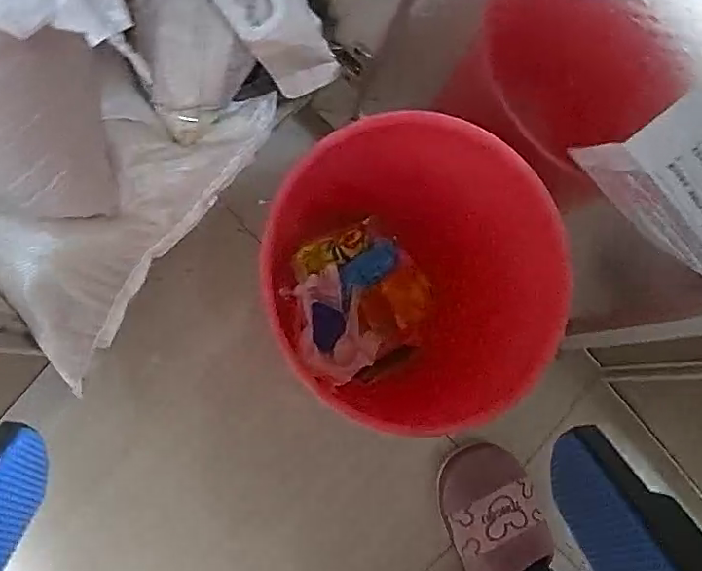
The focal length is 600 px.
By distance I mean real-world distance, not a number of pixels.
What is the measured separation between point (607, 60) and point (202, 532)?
53.9 centimetres

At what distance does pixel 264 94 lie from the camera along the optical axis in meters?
0.494

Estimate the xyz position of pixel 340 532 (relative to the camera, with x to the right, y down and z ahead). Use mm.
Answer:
(-7, 256, 583)

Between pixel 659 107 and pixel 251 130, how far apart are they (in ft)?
1.077

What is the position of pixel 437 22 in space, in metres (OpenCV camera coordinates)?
(0.062, -0.176, 0.374)

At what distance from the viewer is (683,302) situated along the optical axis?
1.291ft

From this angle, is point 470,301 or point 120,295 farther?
point 470,301

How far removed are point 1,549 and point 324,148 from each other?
33.3 centimetres

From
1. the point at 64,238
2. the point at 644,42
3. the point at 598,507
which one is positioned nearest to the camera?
the point at 598,507

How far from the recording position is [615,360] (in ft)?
1.930

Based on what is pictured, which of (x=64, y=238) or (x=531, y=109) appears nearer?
(x=531, y=109)

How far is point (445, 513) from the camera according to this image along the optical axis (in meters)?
0.605

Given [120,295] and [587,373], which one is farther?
[587,373]

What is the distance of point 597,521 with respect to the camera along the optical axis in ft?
0.297

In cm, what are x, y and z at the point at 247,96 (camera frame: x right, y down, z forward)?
(-8.7, -16.1, 48.8)

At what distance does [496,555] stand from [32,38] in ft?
1.992

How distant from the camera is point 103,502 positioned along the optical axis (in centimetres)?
53.5

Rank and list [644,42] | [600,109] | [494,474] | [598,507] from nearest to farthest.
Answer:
1. [598,507]
2. [644,42]
3. [600,109]
4. [494,474]

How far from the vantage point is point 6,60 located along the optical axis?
235 millimetres

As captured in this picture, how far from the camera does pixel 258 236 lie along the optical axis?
606mm

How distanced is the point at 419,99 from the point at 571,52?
177mm

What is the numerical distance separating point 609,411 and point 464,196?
13.91 inches

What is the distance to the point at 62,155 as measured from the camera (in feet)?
1.188
